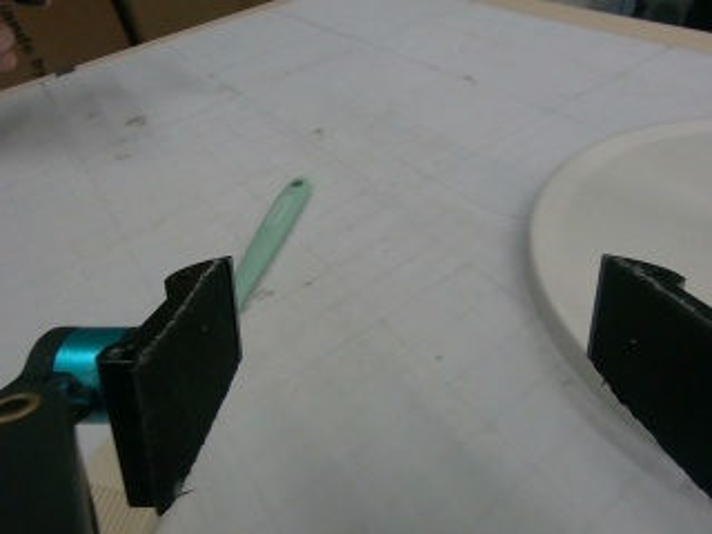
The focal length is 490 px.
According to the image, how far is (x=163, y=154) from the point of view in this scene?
1.070 feet

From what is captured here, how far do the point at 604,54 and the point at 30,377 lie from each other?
1.266 ft

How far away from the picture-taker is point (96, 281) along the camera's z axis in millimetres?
240

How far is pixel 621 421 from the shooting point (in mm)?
144

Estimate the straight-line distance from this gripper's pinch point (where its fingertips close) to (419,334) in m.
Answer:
0.073

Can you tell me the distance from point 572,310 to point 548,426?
4.3 centimetres

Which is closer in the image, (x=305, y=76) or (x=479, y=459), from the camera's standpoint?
(x=479, y=459)

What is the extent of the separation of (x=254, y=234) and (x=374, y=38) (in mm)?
272

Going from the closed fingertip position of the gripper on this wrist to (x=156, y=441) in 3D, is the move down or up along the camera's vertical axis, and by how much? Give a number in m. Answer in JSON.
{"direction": "down", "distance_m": 0.018}

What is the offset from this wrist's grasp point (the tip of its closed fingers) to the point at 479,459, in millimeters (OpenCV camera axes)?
(26, 51, 31)

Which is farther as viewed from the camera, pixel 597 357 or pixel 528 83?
pixel 528 83

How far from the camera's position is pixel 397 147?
0.285m

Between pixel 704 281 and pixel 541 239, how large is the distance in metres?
0.058

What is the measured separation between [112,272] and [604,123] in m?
0.277

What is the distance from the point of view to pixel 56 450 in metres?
0.052

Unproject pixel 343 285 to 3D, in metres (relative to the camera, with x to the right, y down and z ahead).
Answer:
(-0.005, 0.008, 0.208)

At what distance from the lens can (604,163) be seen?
23.3 centimetres

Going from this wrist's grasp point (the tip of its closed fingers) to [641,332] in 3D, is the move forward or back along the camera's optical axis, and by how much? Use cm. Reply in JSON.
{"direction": "back", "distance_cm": 2.8}

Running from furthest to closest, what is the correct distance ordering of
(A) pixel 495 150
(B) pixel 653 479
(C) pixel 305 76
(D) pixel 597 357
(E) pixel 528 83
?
1. (C) pixel 305 76
2. (E) pixel 528 83
3. (A) pixel 495 150
4. (B) pixel 653 479
5. (D) pixel 597 357

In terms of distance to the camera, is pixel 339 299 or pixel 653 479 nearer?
pixel 653 479

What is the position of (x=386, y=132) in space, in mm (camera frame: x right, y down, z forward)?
(19, -84, 302)

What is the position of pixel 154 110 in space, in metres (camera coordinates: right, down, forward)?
(-0.159, -0.124, 0.384)

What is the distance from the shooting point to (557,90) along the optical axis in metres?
0.308

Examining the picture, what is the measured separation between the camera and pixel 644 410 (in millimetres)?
84

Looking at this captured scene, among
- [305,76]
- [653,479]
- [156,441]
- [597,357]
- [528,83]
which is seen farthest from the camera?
[305,76]

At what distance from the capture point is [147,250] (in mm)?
252

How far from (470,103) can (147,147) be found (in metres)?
0.222
